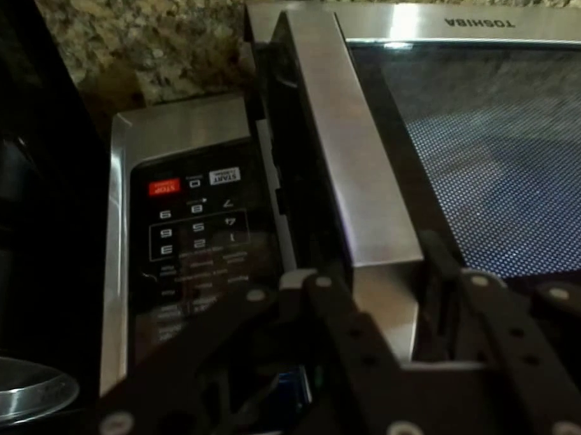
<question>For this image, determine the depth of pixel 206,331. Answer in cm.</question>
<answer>Pixel 206,331 sits 10.4 centimeters from the camera.</answer>
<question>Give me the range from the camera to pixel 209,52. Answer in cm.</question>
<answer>Relative to the camera, pixel 209,52 sits at a depth of 34.7 centimeters.</answer>
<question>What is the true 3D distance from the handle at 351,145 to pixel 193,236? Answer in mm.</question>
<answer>The handle at 351,145 and pixel 193,236 are 145 millimeters apart.</answer>
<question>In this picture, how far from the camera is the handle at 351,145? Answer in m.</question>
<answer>Looking through the camera, the handle at 351,145 is about 0.174 meters away.</answer>
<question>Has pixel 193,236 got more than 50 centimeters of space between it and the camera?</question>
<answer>no</answer>
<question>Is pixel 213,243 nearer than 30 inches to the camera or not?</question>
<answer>yes</answer>
